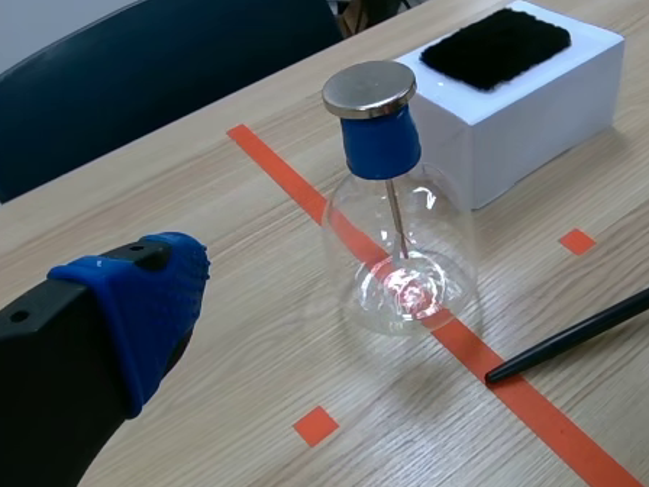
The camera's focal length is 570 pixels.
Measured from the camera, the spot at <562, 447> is 28.5 centimetres away.
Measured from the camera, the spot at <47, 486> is 8.1 centimetres away.
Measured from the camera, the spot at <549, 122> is 41.6 centimetres away.
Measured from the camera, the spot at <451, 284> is 34.3 centimetres away.
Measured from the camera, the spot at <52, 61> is 60.4 centimetres away.
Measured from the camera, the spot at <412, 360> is 34.5 centimetres away.
